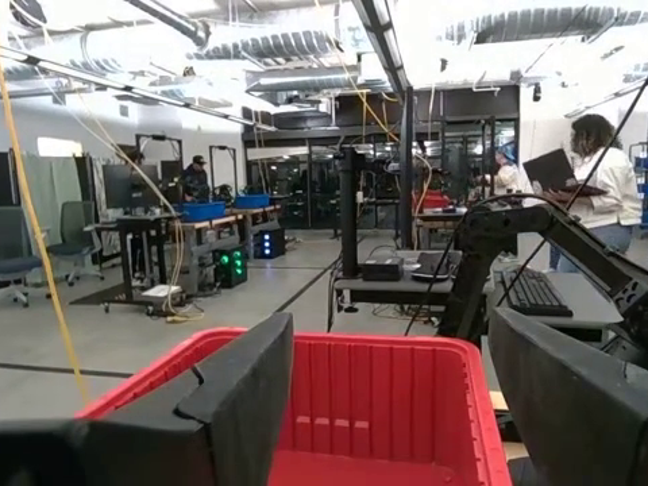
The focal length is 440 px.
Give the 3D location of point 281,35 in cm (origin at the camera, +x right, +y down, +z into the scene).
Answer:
(-40.9, -202.2, 429.7)

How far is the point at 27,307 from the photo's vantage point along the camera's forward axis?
4.635 m

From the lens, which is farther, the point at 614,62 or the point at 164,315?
the point at 614,62

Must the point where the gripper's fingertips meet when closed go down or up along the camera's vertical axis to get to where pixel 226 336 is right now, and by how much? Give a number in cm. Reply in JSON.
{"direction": "down", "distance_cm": 13.4}

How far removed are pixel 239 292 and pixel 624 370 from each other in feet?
16.120

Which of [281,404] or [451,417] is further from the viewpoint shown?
[451,417]

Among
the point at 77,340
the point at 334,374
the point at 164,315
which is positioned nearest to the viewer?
the point at 334,374

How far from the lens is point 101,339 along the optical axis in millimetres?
3683

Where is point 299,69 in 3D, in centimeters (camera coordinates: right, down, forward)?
(-30.1, -214.9, 545.2)

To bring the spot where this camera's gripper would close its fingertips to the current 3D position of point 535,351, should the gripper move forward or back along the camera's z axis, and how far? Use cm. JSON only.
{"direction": "back", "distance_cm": 2.9}

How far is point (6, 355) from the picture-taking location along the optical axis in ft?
11.214

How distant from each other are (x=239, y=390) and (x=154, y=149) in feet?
18.989

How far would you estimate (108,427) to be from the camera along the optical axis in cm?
4.1

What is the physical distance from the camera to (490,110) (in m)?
5.552

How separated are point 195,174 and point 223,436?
5648 millimetres

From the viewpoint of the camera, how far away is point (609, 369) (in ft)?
0.226

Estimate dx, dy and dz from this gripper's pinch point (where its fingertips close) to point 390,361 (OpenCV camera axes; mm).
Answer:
(86, 160, 551)

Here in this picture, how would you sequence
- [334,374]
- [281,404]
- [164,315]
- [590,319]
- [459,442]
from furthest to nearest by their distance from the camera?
[164,315] > [590,319] > [334,374] > [459,442] > [281,404]

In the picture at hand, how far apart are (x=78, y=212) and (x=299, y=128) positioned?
3.091 metres

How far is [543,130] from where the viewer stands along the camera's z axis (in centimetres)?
531.0

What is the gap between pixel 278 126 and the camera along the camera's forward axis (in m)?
6.358

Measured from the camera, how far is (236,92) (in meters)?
5.823

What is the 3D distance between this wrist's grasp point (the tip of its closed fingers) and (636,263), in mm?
541

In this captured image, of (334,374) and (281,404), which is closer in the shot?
(281,404)

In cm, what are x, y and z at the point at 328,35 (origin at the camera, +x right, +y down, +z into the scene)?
(5.2, -201.4, 425.7)

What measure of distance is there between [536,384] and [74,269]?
637.8cm

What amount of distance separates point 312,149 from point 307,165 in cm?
25.1
